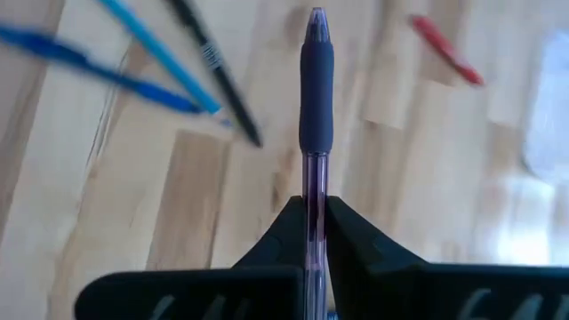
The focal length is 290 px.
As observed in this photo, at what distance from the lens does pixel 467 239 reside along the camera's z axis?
0.869 feet

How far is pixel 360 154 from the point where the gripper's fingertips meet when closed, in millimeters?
143

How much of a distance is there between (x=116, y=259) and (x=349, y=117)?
20.3 cm

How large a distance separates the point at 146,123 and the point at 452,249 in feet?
0.91

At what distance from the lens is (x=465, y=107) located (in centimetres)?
26.6

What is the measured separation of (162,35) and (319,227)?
0.19 m

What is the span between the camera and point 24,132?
186mm

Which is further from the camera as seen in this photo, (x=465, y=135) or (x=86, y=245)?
(x=465, y=135)

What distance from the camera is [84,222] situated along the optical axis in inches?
7.62

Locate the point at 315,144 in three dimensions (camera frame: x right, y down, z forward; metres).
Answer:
(0.008, -0.005, 0.095)

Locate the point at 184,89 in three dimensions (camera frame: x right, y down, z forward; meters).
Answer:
(-0.077, -0.052, 0.209)

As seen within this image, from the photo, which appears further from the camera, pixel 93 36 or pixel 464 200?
pixel 464 200

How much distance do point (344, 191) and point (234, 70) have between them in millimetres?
129

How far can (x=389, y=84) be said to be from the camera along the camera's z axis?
24.9 cm

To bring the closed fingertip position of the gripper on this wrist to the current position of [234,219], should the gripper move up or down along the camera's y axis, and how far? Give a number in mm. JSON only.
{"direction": "down", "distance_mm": 25}

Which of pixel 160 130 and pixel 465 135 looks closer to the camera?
pixel 160 130

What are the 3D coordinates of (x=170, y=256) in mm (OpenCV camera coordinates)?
(-86, 68, 206)

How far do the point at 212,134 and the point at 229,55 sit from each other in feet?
0.20

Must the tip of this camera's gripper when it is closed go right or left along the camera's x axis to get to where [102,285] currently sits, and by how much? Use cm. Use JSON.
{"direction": "left", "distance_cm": 3.3}

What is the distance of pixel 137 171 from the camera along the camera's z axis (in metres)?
0.20

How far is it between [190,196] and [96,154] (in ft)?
0.23

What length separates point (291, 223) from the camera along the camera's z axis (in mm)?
81

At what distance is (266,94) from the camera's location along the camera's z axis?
0.22 m

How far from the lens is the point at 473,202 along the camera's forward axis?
0.876 ft

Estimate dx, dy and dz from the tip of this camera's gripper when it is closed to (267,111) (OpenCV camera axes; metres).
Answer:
(-0.029, -0.057, 0.115)
